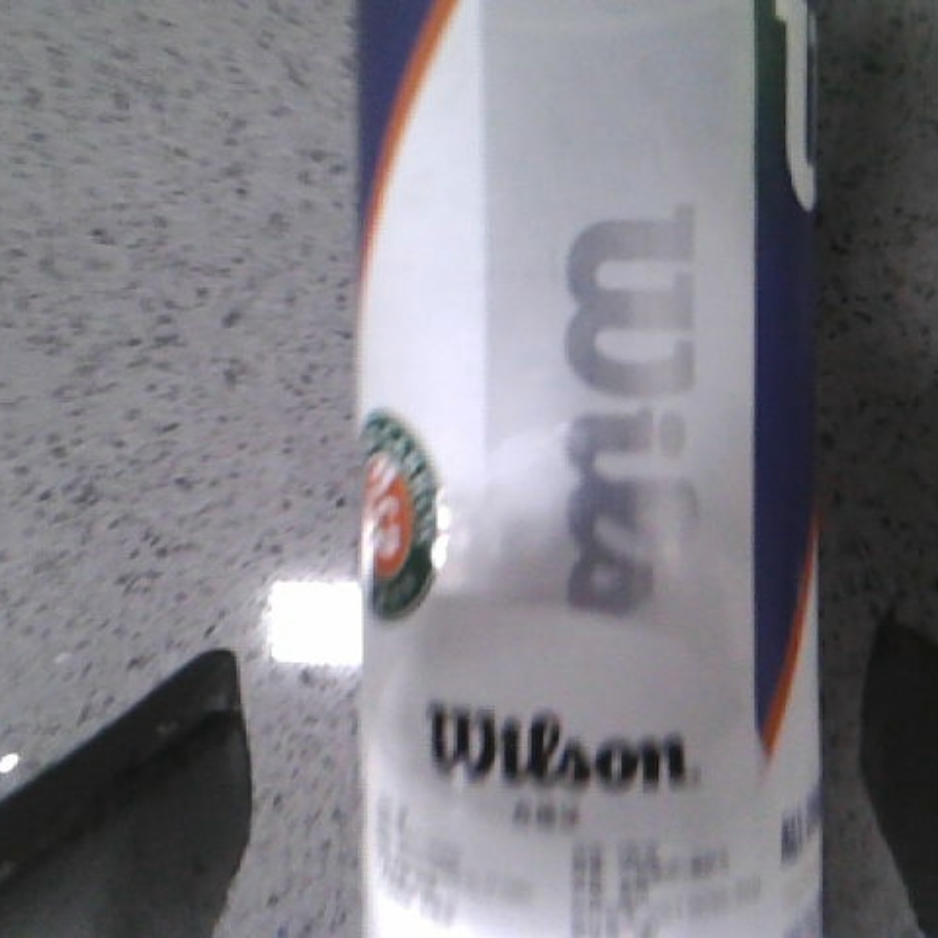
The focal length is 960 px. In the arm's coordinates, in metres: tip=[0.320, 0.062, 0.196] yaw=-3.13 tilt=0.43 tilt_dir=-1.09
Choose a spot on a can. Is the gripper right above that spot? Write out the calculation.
Can: at (593, 751)
Spot straight below the gripper: (575, 694)
Gap right in the image ≈ 0.002 m
Gap up in the image ≈ -0.008 m
Image right, in the arm's axes = (cos(yaw), sin(yaw)) = (cos(-3.13), sin(-3.13)) = (-1.000, -0.012)
Image up, in the arm's axes = (-sin(yaw), cos(yaw)) = (0.012, -1.000)
Move = gap right × image right + gap up × image up = 0.002 × (-1.000, -0.012) + (-0.008) × (0.012, -1.000) = (-0.002, 0.008) m
New position = tip + move = (0.320, 0.062) + (-0.002, 0.008) = (0.318, 0.070) m
Length of the move = √((-0.002)² + 0.008²) = 0.008 m
Lined up (within 0.02 m)? 0.008 < 0.02, so yes
